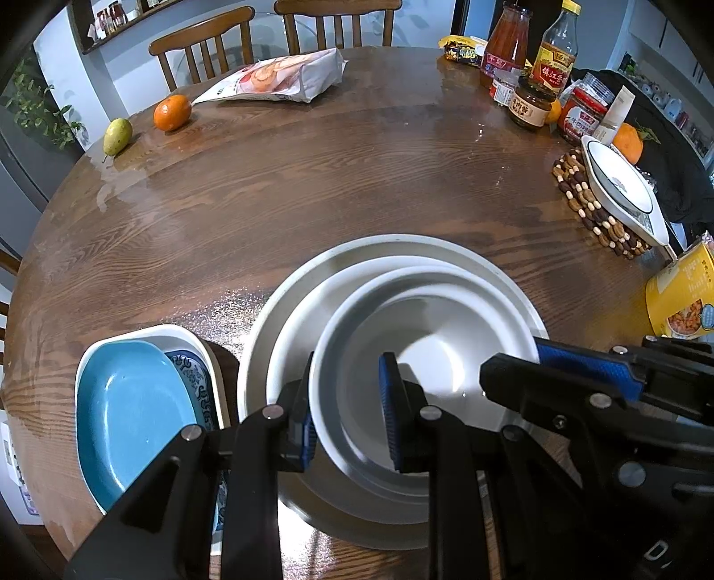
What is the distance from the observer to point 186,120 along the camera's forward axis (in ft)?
0.95

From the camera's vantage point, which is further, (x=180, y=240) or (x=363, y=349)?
(x=180, y=240)

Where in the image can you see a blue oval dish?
(130,406)

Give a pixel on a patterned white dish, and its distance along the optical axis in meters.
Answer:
(197, 339), 0.137 meters

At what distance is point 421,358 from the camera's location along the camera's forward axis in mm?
133

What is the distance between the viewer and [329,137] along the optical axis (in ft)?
0.84

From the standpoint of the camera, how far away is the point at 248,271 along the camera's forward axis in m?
0.19

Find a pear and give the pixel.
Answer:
(117, 136)

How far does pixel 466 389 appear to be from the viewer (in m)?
0.12

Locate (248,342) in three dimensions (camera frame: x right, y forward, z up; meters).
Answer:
(-0.046, 0.108, -0.021)

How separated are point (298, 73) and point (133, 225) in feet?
0.83

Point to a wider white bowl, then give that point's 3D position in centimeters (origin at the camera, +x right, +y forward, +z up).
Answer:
(313, 308), at (-1.9, 11.4, -0.7)

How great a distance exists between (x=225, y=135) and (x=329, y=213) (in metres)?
0.20

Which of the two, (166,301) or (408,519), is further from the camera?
(166,301)

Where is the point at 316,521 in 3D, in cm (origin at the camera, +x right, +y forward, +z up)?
(-1.6, 7.6, -8.7)

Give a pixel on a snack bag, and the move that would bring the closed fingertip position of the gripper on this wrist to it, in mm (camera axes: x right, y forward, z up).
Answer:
[277,80], offset (-100, 121, 294)

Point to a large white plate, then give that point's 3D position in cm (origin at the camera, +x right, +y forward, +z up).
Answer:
(263, 339), at (-4.0, 11.0, -2.0)

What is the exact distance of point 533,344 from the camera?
90 millimetres

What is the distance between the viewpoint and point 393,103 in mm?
293

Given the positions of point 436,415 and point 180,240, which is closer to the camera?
point 436,415

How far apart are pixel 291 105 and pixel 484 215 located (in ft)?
0.92

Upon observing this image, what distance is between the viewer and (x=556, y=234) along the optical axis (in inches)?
8.22

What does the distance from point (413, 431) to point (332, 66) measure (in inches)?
15.60
